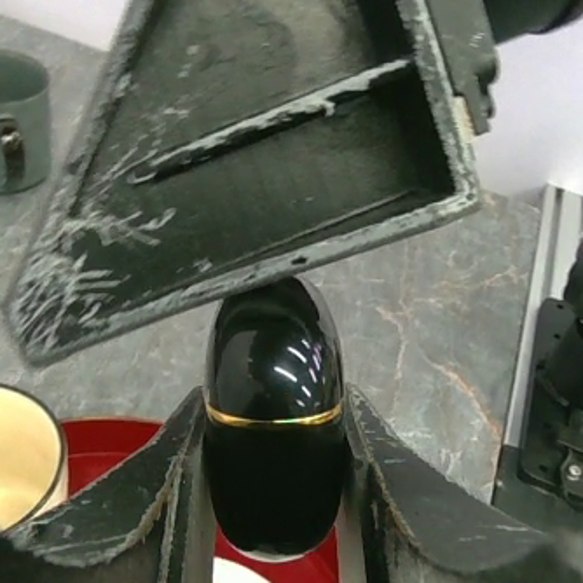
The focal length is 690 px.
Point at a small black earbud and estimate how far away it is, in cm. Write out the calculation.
Location: (274, 445)
Opposite edges: (206, 426), (341, 416)
Size in the image = sqrt((341 - 206)^2 + (426 - 416)^2) = 135 px
Actual size ≈ 2.3 cm
Depth = focal length * actual size / size in the image = 690 * 2.3 / 135 = 11.8 cm
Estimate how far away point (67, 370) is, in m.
0.454
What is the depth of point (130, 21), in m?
0.101
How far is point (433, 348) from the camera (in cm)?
53.5
